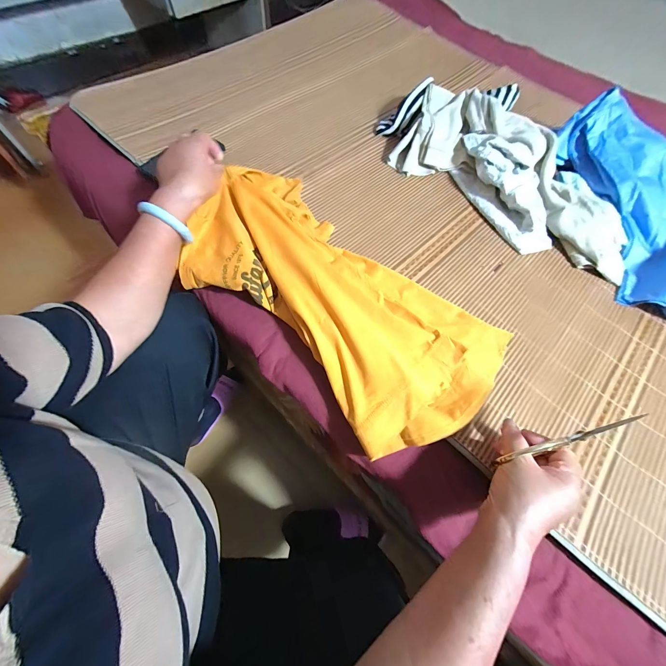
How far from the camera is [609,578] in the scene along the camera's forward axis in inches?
11.95

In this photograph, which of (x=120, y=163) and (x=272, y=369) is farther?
(x=120, y=163)

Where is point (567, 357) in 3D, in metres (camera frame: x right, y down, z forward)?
(0.366, 0.039, 0.441)

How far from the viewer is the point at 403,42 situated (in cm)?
79.4

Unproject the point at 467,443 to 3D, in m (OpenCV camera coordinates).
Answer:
(0.174, 0.143, 0.364)

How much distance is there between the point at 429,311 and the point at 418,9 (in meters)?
1.161

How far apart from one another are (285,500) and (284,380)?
1.594 feet

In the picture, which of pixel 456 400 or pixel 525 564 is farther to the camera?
pixel 456 400

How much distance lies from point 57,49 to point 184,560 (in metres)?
2.197

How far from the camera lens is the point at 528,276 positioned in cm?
50.3

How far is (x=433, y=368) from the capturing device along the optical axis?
1.293 feet

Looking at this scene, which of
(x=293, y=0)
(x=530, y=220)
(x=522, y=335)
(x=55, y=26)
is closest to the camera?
(x=522, y=335)

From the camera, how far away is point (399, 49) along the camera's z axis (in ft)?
2.551

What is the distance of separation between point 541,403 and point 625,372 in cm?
16.2

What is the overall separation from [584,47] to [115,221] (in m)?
1.951

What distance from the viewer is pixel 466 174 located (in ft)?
1.915

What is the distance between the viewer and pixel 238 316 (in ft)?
1.422

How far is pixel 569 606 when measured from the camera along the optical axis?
0.994 feet

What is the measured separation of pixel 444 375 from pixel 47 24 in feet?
6.966

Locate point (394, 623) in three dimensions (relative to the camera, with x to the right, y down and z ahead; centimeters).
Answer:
(5.4, 25.5, 24.8)

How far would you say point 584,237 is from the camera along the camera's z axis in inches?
19.99

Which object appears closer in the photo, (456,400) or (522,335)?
(456,400)

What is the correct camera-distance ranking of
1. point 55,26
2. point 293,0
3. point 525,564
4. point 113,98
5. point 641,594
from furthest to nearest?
point 293,0
point 55,26
point 113,98
point 641,594
point 525,564
